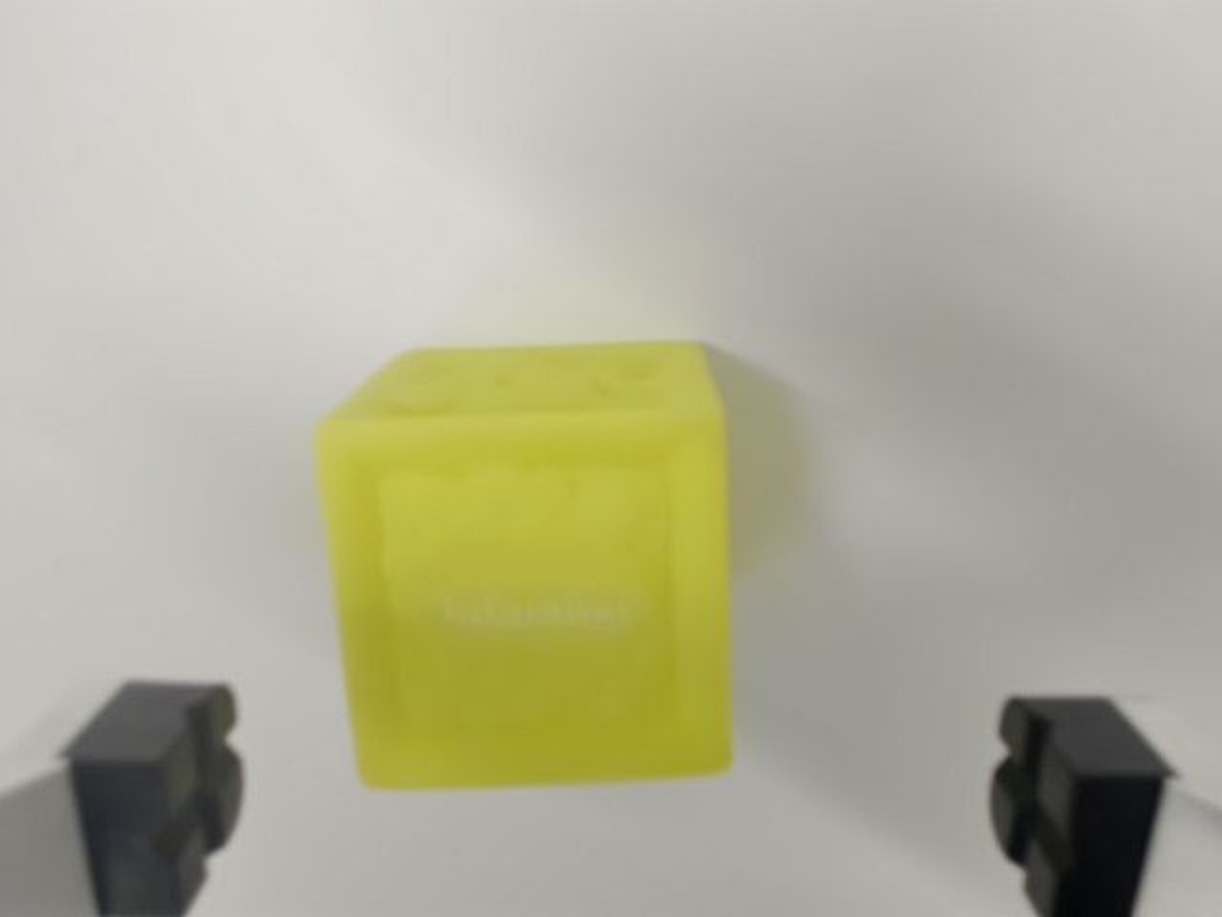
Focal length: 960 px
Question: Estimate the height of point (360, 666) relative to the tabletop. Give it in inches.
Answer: 2.0

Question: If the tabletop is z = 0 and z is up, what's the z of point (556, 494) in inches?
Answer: 2.0

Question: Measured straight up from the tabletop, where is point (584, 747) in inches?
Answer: 2.0

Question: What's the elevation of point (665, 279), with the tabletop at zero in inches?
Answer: 0.0

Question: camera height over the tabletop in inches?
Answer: 6.9

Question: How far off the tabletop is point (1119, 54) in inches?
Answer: 0.0

